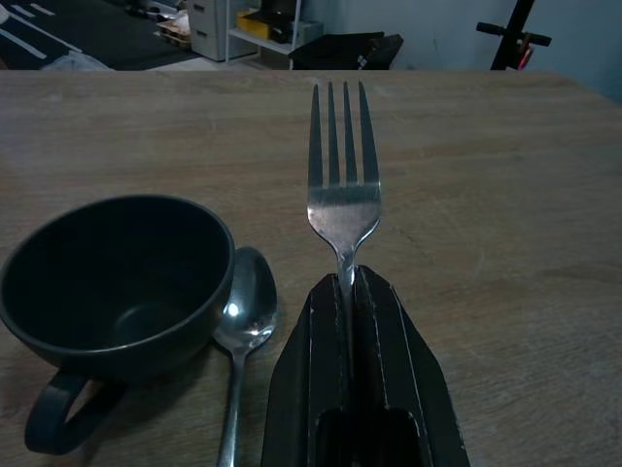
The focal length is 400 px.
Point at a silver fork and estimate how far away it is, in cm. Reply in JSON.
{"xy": [342, 213], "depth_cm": 11.9}
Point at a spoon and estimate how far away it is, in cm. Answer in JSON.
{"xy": [247, 325], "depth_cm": 20.9}
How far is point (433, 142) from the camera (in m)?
0.42
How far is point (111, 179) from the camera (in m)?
0.31
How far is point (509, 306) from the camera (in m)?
0.26
